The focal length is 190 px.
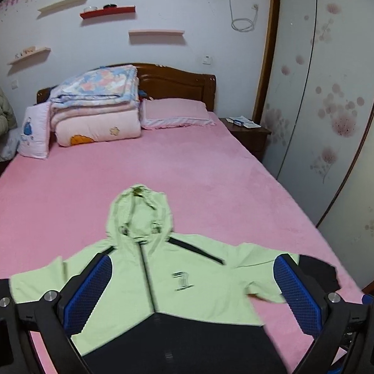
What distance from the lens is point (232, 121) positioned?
1.854m

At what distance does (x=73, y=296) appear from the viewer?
0.212 ft

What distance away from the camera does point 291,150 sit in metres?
1.594

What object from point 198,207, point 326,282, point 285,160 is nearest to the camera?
point 326,282

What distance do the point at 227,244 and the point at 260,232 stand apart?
15.4cm

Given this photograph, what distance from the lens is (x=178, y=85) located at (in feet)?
5.390

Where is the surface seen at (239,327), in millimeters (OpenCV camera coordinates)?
(131, 348, 381)

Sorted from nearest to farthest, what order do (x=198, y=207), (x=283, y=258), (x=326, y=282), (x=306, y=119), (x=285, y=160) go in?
1. (x=283, y=258)
2. (x=326, y=282)
3. (x=198, y=207)
4. (x=306, y=119)
5. (x=285, y=160)

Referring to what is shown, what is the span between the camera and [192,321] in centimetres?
39.6

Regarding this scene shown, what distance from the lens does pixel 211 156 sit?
3.718 ft

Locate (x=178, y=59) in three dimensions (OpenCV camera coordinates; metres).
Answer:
(-0.090, -1.230, 1.580)

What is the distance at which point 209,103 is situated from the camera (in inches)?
70.88

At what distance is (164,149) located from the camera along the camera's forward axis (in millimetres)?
1181

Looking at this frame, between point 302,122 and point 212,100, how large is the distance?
877 millimetres

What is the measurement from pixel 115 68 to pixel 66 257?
1275mm

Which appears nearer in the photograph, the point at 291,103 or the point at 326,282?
the point at 326,282

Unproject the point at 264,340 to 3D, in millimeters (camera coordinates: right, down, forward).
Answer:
(193, 378, 343)

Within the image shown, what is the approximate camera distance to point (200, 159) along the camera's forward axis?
1.093 metres

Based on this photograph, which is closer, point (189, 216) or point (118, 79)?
point (189, 216)

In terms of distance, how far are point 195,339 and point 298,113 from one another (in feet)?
5.749

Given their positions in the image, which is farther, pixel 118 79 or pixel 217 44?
pixel 217 44

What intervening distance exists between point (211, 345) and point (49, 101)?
149.9cm

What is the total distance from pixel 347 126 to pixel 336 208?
0.593 metres
